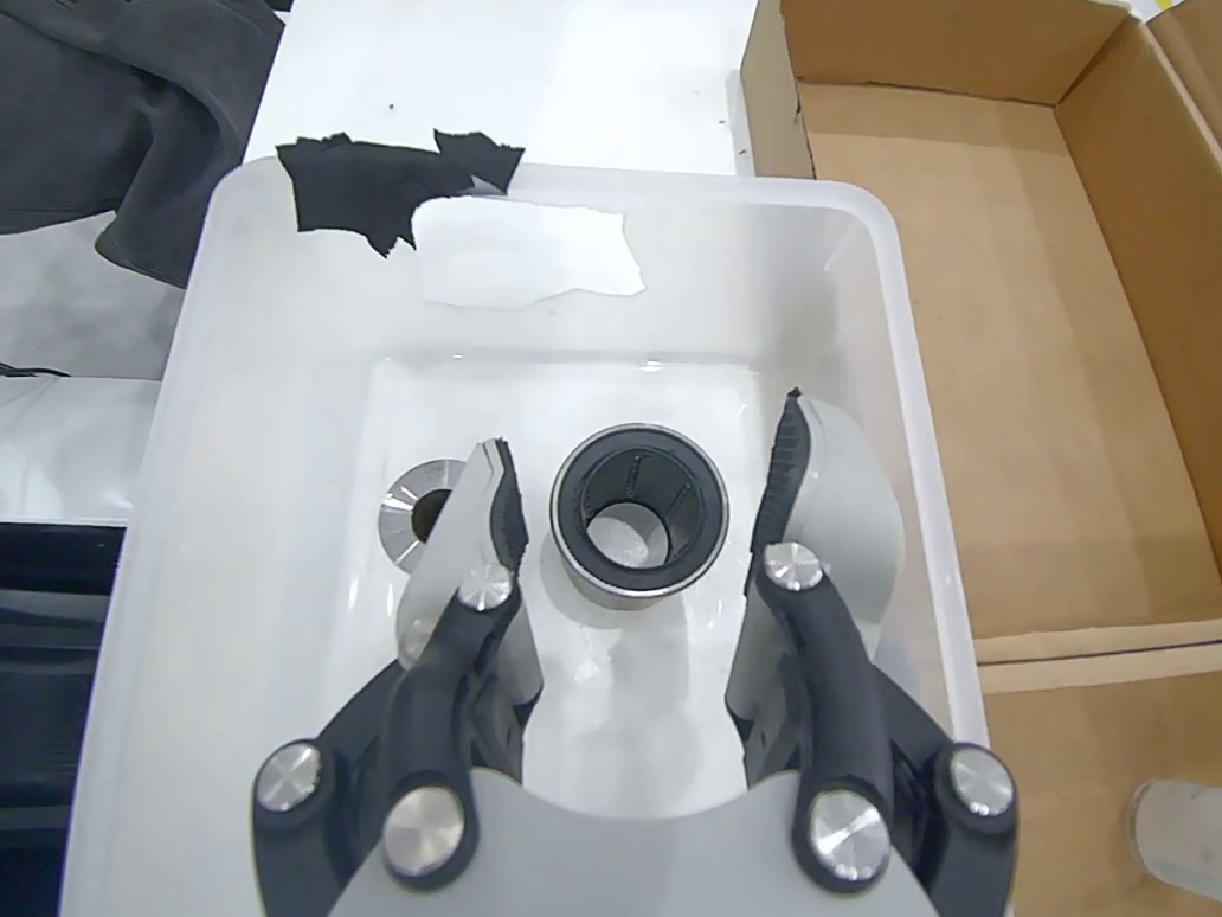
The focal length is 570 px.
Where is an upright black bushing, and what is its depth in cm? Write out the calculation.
Pixel: (699, 527)
Edges: (610, 428), (666, 596)
Span in the image = √((666 - 610)² + (596 - 428)²) = 177 px
Actual span ≈ 5.1 cm
Depth = focal length × actual span / span in the image = 570 × 5.1 / 177 = 16.4 cm
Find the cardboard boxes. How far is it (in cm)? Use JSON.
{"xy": [1107, 339], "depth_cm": 28.5}
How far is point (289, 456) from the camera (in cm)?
20.5
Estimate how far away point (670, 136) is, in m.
0.30
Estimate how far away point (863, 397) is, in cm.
17.3
